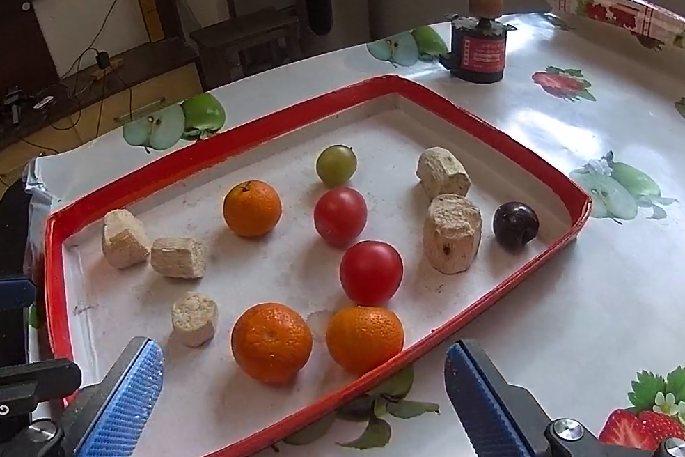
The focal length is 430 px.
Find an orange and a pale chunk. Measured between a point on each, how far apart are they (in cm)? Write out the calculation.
Orange: pixel (273, 343), depth ≈ 17.6 cm
Pale chunk: pixel (454, 223), depth ≈ 21.5 cm
Gap across the image ≈ 10.5 cm
Depth gap = 21.5 − 17.6 = 3.9 cm
Distance = √(gap across the image² + depth gap²) = √(10.5² + 3.9²) = 11.2 cm
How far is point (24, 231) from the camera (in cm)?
29.9
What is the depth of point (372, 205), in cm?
27.2
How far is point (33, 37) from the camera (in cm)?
157.8
